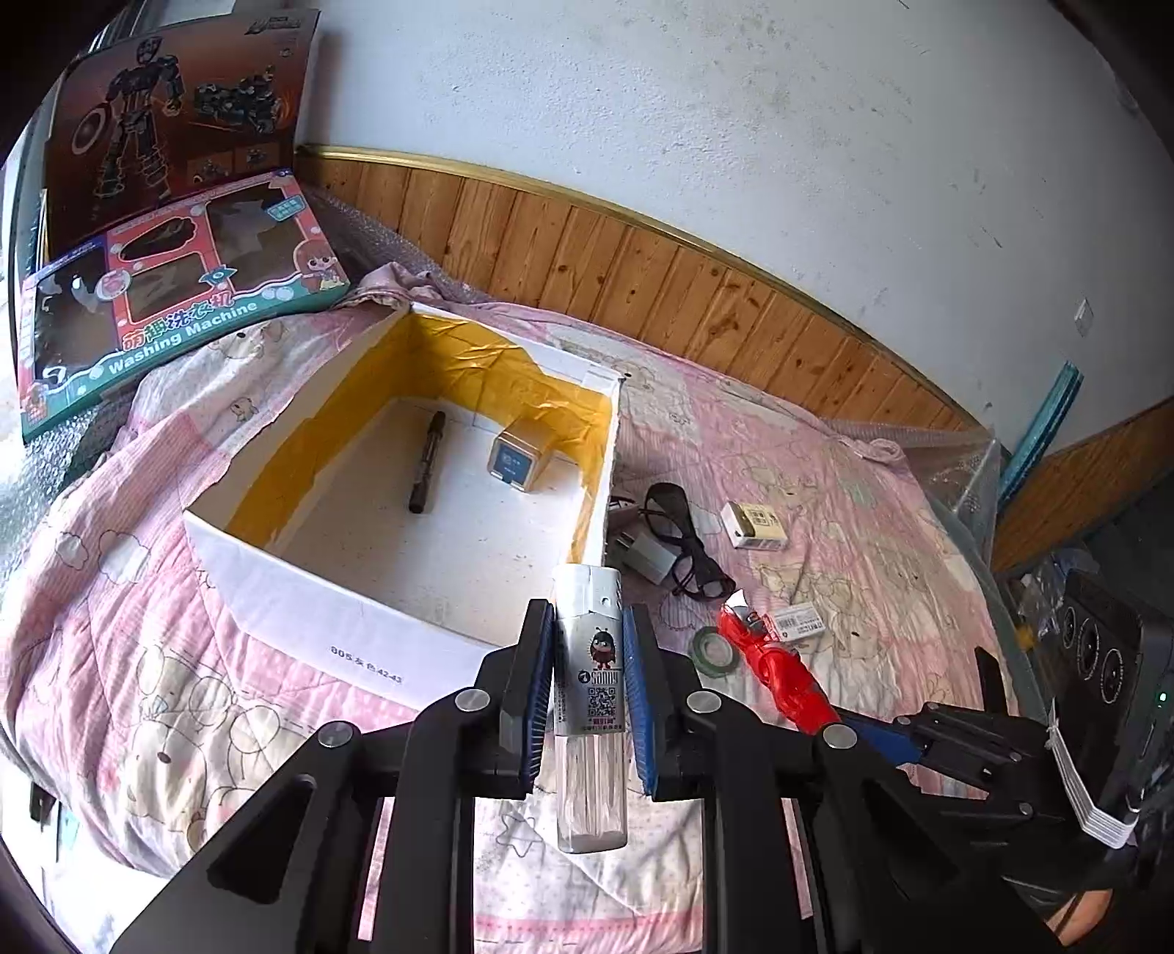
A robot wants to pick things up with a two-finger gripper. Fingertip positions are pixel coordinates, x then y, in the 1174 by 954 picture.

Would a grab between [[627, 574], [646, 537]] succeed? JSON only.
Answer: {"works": true}

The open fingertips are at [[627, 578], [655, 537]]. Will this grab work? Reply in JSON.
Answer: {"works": true}

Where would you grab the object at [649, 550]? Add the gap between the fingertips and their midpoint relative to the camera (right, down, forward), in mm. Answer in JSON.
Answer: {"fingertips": [[601, 539], [675, 586]], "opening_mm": 82, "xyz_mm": [48, 61, 415]}

